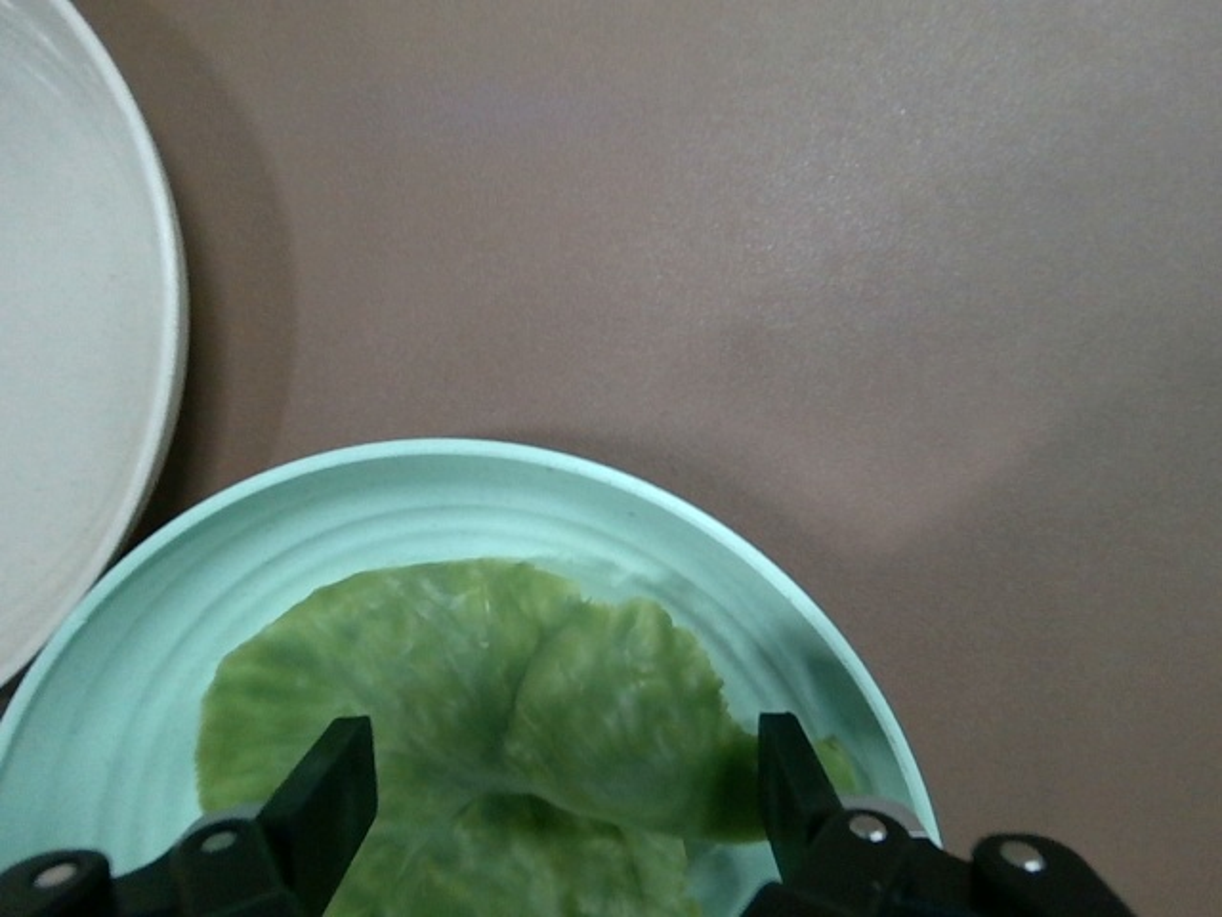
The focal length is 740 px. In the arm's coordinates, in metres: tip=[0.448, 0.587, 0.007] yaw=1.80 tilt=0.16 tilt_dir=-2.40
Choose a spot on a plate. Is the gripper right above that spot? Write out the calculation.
Plate: at (90, 262)
Going straight down, the gripper lands at: (567, 730)
Gap right in the image ≈ -0.109 m
Gap up in the image ≈ 0.108 m
Image right, in the arm's axes = (cos(yaw), sin(yaw)) = (cos(1.80), sin(1.80)) = (-0.227, 0.974)
Image up, in the arm's axes = (-sin(yaw), cos(yaw)) = (-0.974, -0.227)
Move = gap right × image right + gap up × image up = -0.109 × (-0.227, 0.974) + 0.108 × (-0.974, -0.227) = (-0.080, -0.131) m
New position = tip + move = (0.448, 0.587) + (-0.080, -0.131) = (0.368, 0.456) m
Distance to move = √((-0.080)² + (-0.131)²) = 0.153 m
Lined up (within 0.02 m)? 0.153 ≥ 0.02, so no
